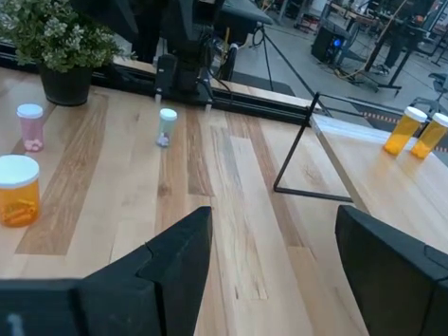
Query: Suppose each object is pasted where the other one was. Is the small orange bottle @ (414, 117) now to the left or right of the small pink bottle @ (28, 111)?
Result: left
Query: Suppose a sheet of paper hides the photo's right half. Would most of the small pink bottle @ (28, 111) be hidden?
Result: no
Query: Which direction, right or left as seen in the image, should the small orange bottle @ (414, 117) be nudged to get it closer to the white cap @ (11, 170)?
Result: left
Query: During a left-to-right gripper sweep in the camera's view, is the white cap @ (11, 170) reached before or after the gripper's present spot?
Result: before
Query: If someone viewed this photo upside down, would the small orange bottle @ (414, 117) look lower than the white cap @ (11, 170) to them?
Result: yes
